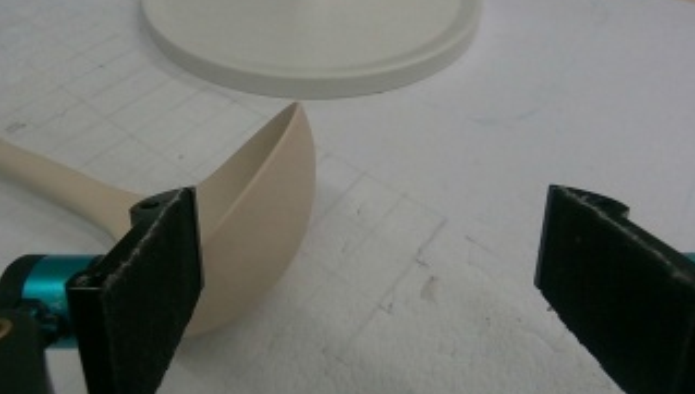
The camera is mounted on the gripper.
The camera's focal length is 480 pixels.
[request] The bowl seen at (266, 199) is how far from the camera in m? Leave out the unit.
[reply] 0.111
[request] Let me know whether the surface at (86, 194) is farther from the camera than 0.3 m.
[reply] no
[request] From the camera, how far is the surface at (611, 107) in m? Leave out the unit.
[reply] 0.240
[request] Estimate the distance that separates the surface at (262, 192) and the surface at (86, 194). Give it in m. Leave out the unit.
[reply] 0.108
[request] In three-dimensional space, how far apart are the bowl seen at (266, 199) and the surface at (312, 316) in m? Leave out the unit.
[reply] 0.062
